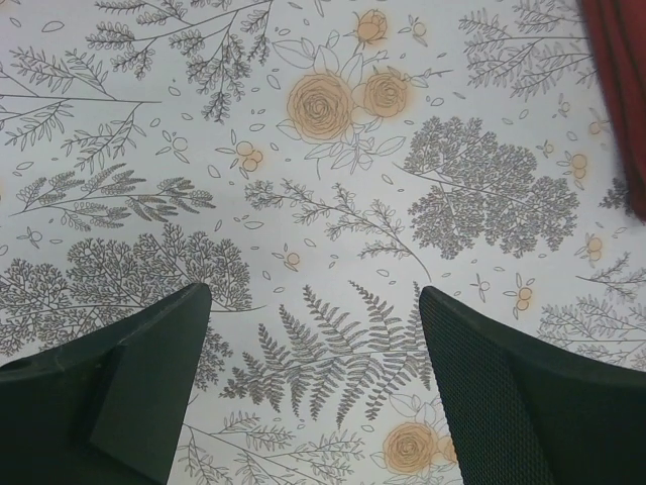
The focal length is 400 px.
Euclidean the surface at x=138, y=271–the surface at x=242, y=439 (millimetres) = 128
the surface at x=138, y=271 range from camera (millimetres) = 234
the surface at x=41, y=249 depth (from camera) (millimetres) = 225
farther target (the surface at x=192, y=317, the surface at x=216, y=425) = surface at x=216, y=425
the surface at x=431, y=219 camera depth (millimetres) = 255
